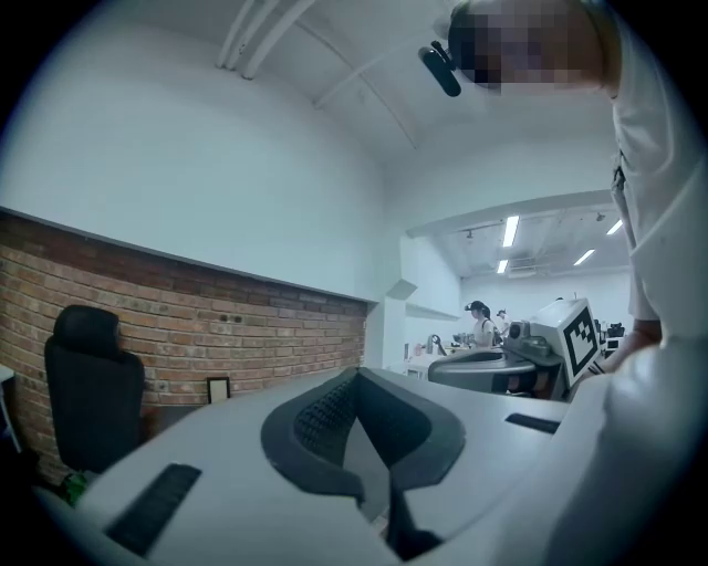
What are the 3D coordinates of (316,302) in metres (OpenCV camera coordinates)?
(-0.254, 0.126, 1.141)

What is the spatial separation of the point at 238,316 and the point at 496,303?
235.14 inches

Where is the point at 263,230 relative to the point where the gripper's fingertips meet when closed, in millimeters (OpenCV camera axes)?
(-466, -331, 658)

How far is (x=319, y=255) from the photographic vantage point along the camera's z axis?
102.3cm

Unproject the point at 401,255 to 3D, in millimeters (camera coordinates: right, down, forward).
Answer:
(421, -252, 1413)

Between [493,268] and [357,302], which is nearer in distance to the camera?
[357,302]

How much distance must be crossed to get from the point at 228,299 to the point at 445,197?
1801 mm

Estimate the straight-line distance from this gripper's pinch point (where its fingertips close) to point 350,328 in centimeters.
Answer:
129.1

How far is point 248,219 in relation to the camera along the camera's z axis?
707mm

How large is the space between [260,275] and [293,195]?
0.54 m

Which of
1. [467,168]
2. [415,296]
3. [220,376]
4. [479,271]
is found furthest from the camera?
[479,271]

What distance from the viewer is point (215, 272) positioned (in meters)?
0.68

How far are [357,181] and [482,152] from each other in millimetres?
1250

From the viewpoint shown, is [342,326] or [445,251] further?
[445,251]

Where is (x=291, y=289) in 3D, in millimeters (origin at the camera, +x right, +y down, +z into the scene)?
(-388, 29, 1006)

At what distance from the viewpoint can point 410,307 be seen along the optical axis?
2.19 meters

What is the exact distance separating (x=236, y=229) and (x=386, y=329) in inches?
51.42

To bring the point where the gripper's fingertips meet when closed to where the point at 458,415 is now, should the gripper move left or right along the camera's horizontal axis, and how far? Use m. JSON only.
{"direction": "right", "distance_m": 0.033}

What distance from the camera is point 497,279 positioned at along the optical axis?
4188mm

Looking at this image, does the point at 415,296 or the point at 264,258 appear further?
the point at 415,296

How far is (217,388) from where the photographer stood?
1.937ft

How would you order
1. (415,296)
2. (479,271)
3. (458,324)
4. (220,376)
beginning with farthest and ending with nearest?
1. (458,324)
2. (479,271)
3. (415,296)
4. (220,376)

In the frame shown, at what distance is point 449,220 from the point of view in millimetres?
1311

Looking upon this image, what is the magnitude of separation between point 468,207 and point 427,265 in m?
1.62

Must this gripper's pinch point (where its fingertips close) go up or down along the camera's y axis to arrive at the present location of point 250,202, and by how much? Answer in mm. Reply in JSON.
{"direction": "up", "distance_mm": 470}

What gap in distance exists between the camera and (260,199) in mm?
755

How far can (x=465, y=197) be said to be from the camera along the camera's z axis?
1.17 meters
